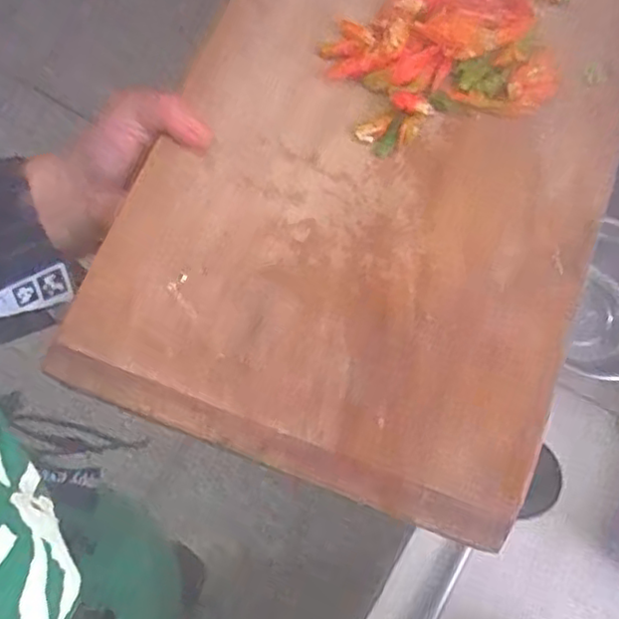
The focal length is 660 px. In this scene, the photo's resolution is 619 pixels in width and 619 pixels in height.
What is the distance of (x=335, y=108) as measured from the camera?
0.37 m

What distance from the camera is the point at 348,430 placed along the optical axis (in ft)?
1.03

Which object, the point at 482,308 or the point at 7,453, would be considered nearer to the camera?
the point at 7,453

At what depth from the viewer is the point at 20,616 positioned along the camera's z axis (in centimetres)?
25.3

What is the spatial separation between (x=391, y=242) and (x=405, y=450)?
0.11m

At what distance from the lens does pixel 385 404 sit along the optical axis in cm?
31.5

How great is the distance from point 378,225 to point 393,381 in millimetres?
87

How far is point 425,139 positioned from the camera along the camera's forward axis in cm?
36.8

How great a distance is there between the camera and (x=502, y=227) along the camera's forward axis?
0.35m

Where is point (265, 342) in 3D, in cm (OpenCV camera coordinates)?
(-2.2, 1.7, 33.0)

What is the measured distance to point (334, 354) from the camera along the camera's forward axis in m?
0.33

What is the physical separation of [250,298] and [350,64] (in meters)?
0.15

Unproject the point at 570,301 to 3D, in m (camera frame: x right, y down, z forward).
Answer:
(0.132, -0.004, 0.328)

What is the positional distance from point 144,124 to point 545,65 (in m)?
0.23

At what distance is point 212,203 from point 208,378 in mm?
97

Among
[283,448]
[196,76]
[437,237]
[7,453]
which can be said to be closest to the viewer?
[7,453]

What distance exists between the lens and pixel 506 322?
0.33m

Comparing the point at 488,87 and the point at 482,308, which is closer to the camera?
the point at 482,308

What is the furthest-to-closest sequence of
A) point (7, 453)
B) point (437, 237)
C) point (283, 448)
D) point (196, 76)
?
point (196, 76) → point (437, 237) → point (283, 448) → point (7, 453)

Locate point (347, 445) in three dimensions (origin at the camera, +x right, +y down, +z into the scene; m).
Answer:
(0.018, 0.065, 0.312)

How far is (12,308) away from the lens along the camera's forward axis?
38.3 cm

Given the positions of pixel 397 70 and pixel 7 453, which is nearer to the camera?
pixel 7 453

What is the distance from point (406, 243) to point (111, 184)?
175 mm
